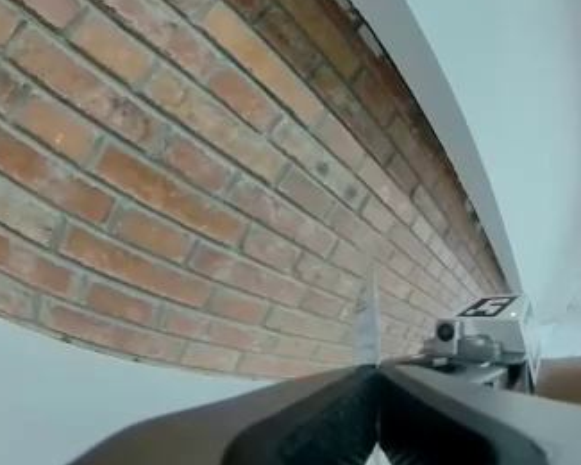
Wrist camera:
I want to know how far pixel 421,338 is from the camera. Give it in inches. The depth is 34.6in.
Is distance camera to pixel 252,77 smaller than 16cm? no
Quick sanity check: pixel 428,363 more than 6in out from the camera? yes
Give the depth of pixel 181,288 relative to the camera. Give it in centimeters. Its depth is about 44.0cm.
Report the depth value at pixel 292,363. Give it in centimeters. 60.4cm, roughly.
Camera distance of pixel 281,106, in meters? I'd say 0.414m.
